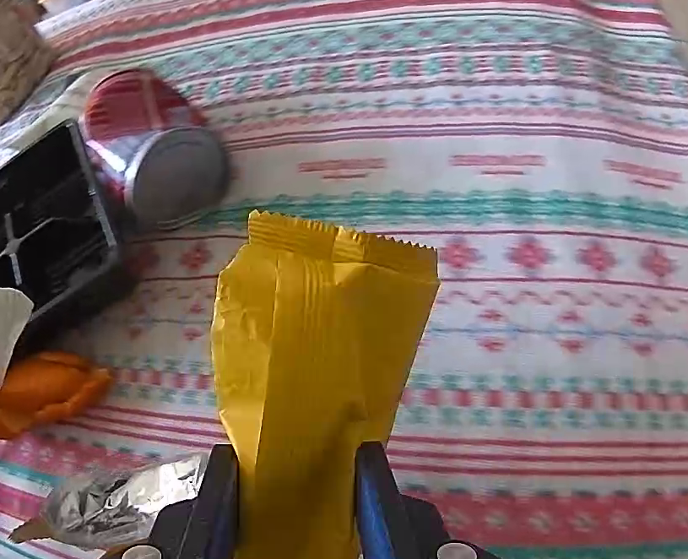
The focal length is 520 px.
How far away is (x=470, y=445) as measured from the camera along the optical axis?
16.5 centimetres

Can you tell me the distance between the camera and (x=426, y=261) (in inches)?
4.76

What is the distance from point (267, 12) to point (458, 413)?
0.277 metres

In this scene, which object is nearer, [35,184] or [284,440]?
[284,440]

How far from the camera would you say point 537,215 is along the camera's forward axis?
20.2cm

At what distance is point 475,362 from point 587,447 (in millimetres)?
50

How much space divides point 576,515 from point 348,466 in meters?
0.091

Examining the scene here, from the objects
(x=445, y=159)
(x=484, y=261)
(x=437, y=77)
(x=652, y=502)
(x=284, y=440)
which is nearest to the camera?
(x=284, y=440)

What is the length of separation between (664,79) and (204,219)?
10.20 inches

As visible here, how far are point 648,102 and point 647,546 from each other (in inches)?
8.31

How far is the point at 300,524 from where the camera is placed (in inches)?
4.20

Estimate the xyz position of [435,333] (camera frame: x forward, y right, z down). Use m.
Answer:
(0.188, 0.033, 0.019)

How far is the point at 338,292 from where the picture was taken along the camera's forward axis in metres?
0.117

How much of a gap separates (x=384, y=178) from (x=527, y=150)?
66 mm

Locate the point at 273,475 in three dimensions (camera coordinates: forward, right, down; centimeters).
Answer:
(10.6, -1.5, 4.2)

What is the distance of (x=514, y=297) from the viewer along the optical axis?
0.188m

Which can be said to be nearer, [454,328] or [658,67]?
[454,328]

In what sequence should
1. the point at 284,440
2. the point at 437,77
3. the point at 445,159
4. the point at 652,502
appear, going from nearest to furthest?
the point at 284,440 < the point at 652,502 < the point at 445,159 < the point at 437,77

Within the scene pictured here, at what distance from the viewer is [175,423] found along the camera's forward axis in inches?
7.47

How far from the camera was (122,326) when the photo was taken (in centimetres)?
21.7

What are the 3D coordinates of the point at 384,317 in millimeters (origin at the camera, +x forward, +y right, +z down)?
(120, 9, 9)

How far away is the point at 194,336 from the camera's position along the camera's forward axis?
8.14 inches

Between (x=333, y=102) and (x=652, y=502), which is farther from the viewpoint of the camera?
(x=333, y=102)
